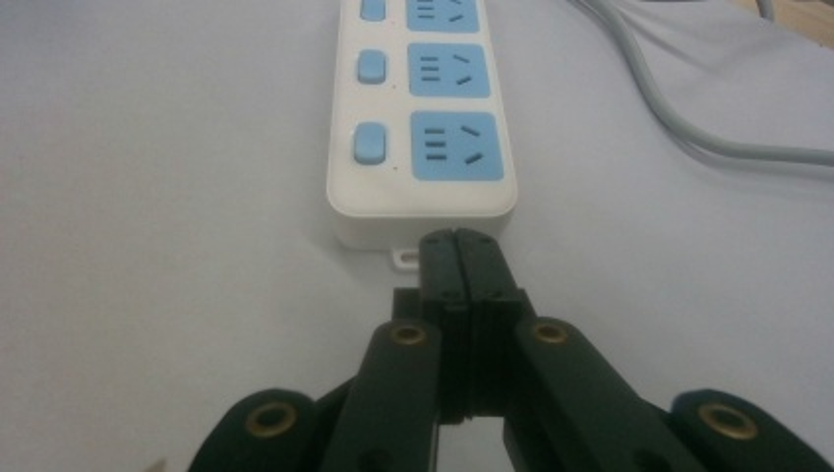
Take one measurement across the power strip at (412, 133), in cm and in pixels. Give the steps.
True size ≈ 7.0 cm
Endpoints: (331, 133), (506, 133)
Size in pixels = 506 − 331 = 175 px
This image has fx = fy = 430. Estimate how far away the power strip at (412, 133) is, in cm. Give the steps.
Distance from the camera = focal length × true size ÷ size in pixels = 430 × 7.0 ÷ 175 = 17.2 cm
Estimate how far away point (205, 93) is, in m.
0.210
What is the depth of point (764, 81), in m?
0.245
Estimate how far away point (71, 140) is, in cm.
19.2
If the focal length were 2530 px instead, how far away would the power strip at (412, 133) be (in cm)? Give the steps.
Distance from the camera = focal length × true size ÷ size in pixels = 2530 × 7.0 ÷ 175 = 101.2 cm
